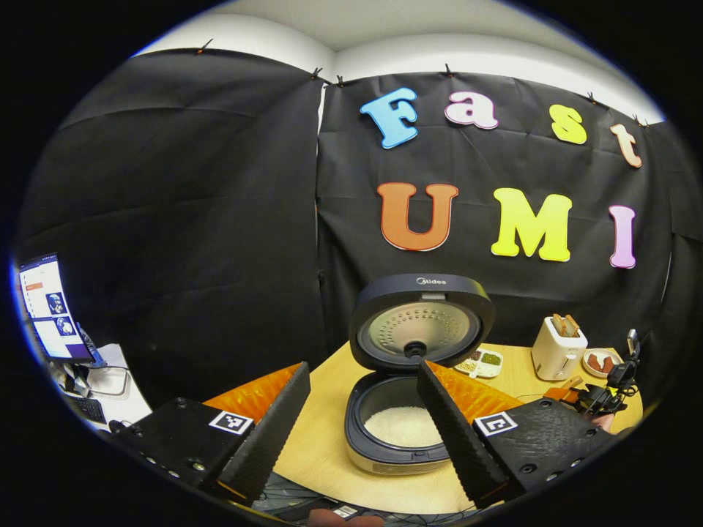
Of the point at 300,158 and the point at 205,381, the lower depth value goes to the point at 205,381.
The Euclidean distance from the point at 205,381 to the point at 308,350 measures 54.1 cm.
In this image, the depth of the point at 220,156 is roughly 62.5 cm.
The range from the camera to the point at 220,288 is 71.2 cm.
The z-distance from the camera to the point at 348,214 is 98.7 cm.
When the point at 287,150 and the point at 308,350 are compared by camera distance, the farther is the point at 308,350.
